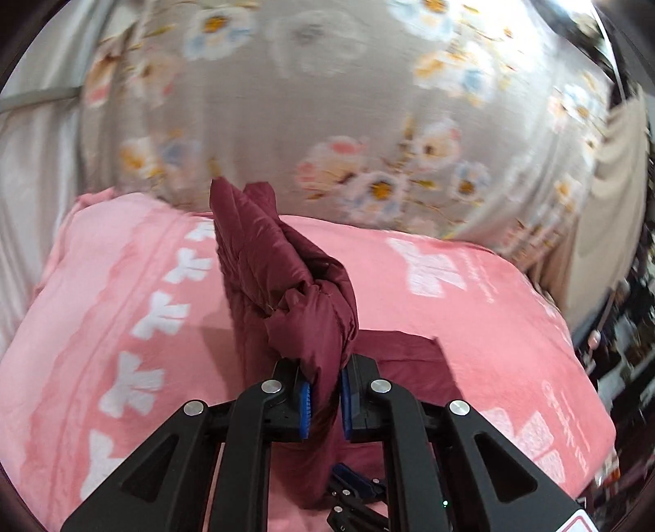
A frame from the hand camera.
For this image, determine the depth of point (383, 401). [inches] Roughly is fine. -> 3 inches.
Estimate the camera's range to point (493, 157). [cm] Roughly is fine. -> 62 centimetres.
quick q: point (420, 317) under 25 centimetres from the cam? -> Nope.
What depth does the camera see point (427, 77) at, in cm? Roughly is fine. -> 46 centimetres.
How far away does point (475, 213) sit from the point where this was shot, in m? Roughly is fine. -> 0.77 metres.
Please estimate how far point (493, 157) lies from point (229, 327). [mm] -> 870 millimetres.
